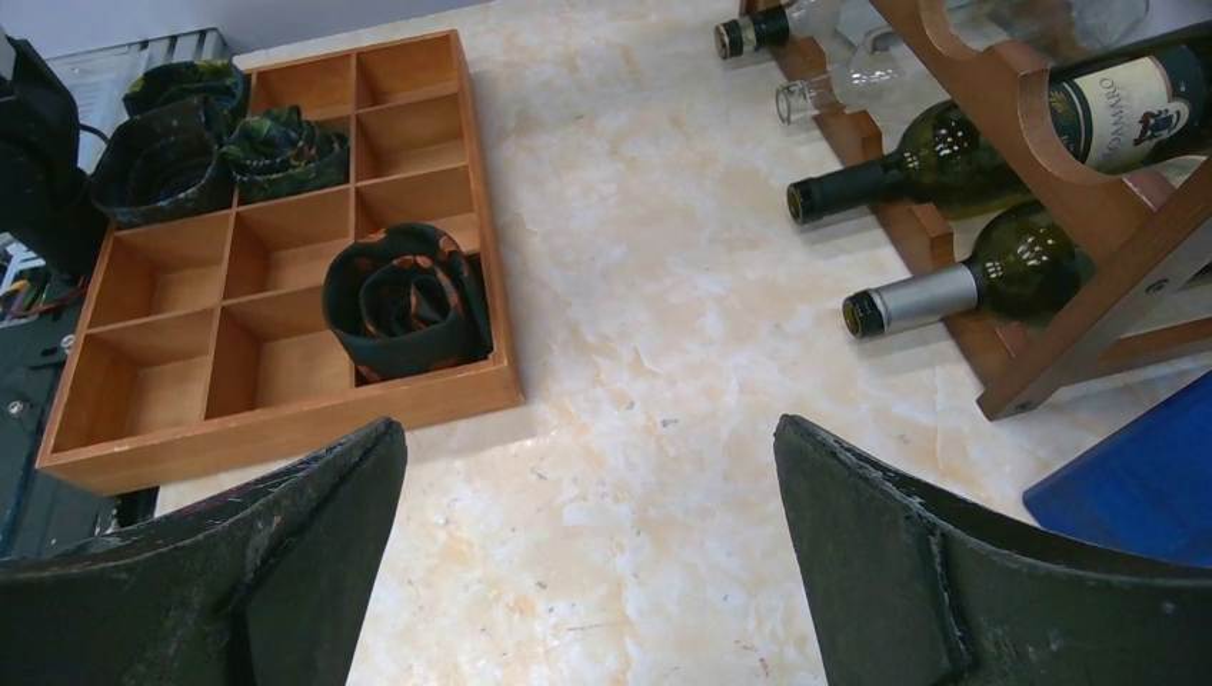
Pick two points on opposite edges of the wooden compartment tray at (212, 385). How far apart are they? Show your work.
Physical size: about 26.3 cm
Edges: (88, 300), (491, 220)
Size in pixels = sqrt((491 - 88)^2 + (300 - 220)^2) = 411 px
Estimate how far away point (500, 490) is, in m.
0.35
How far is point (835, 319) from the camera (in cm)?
39.7
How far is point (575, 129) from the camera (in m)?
0.52
